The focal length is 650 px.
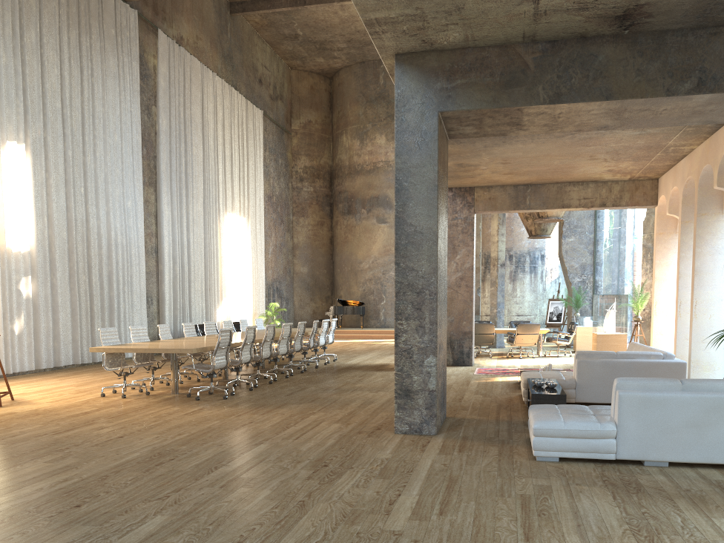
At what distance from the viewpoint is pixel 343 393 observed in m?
9.81

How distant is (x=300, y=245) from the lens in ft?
97.0

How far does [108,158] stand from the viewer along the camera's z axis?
15.7 m

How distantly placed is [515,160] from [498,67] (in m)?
5.29

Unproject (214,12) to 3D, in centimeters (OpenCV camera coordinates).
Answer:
(-474, -822, 2232)

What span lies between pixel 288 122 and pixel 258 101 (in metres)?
3.59

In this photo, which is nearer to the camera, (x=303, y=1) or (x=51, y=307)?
(x=51, y=307)

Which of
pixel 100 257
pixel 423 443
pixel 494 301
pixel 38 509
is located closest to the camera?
pixel 38 509

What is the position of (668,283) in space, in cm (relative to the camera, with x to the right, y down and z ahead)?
(626, 26, 1341)

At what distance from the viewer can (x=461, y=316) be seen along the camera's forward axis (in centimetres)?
1422

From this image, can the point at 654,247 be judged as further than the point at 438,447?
Yes

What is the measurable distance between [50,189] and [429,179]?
986 centimetres

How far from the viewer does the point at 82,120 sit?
14.9 m

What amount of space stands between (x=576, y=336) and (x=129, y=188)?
12349 mm

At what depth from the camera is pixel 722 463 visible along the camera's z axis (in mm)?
5156

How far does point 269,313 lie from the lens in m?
23.9

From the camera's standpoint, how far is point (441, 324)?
7.11m

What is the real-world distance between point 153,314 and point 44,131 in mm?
5585

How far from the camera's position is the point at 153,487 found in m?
4.68

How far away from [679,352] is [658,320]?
6.58 ft

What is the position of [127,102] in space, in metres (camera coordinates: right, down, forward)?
(-5.73, -4.08, 16.67)

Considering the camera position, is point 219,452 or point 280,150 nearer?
point 219,452

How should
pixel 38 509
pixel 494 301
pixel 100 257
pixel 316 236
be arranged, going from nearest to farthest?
pixel 38 509
pixel 100 257
pixel 494 301
pixel 316 236
